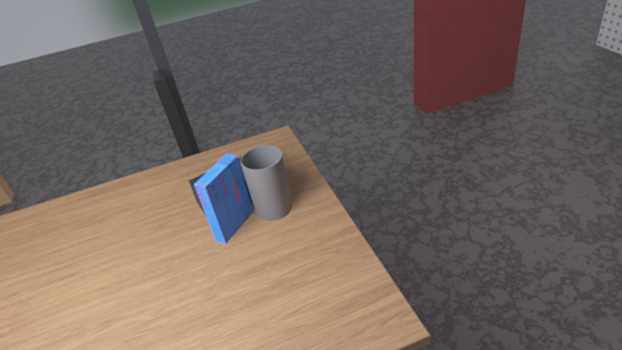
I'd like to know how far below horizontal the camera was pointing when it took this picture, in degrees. about 37°
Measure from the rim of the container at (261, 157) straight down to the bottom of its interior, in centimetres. about 15.3 centimeters
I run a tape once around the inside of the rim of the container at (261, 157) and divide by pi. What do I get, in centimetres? about 9.0 centimeters
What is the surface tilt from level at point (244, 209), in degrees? about 90°
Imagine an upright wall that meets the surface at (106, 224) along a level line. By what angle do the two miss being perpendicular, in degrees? about 0°
